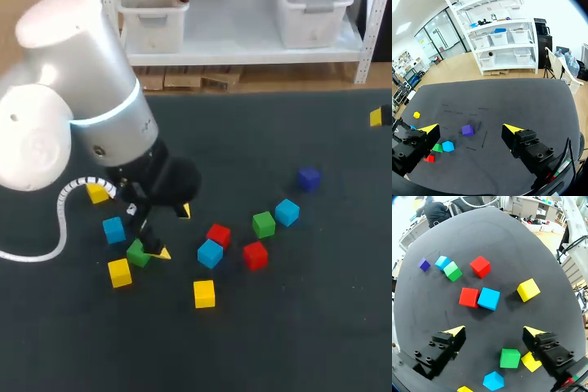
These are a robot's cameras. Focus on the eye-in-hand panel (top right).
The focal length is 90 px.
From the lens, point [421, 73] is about 3.388 m away.
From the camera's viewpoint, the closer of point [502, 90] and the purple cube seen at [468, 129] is the purple cube seen at [468, 129].
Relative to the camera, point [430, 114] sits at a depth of 0.389 m.
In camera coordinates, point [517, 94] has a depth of 0.342 m.
